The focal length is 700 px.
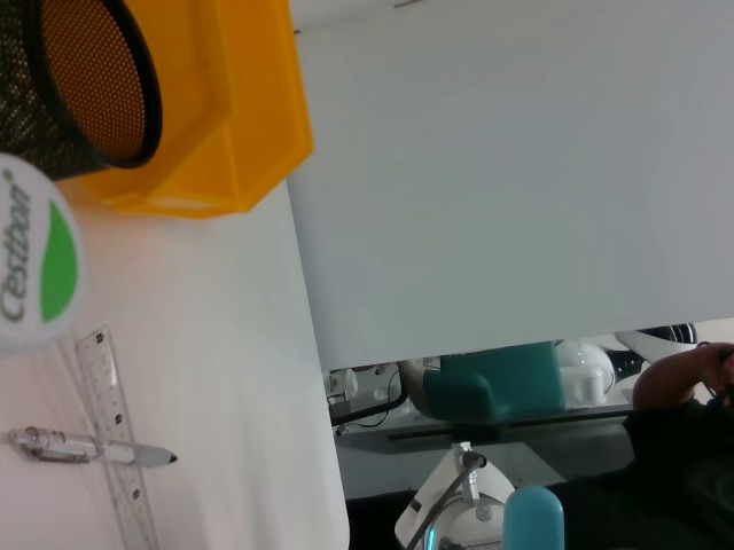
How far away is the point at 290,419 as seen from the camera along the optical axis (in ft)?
2.286

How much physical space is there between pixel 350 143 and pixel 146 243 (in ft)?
1.249

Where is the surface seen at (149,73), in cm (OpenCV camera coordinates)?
(-9.5, -9.3, 32.2)

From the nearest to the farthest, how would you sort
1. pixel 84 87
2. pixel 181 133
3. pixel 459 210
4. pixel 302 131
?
pixel 84 87
pixel 181 133
pixel 302 131
pixel 459 210

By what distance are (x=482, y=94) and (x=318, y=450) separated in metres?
0.433

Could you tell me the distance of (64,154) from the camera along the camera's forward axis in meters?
0.271

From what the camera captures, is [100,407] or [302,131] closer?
[100,407]

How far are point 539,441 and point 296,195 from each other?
140.5 cm

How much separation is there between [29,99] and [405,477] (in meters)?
1.922

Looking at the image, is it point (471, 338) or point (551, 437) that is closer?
point (471, 338)

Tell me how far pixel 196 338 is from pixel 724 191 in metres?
0.558

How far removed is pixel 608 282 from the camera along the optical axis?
769 mm

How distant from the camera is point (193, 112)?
1.227 feet

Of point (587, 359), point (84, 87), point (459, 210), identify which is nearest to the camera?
point (84, 87)

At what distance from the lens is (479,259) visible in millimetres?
798

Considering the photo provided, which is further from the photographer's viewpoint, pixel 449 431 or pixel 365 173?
pixel 449 431

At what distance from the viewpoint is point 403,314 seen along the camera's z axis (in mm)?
826

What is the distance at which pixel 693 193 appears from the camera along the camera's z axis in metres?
0.741

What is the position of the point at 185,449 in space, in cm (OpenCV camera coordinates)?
(-12.2, 12.1, 49.4)

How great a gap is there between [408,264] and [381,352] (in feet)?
0.369

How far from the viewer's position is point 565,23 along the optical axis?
753 mm

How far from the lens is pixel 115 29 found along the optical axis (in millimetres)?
312

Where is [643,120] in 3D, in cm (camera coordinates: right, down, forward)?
(30.2, -16.7, 74.5)
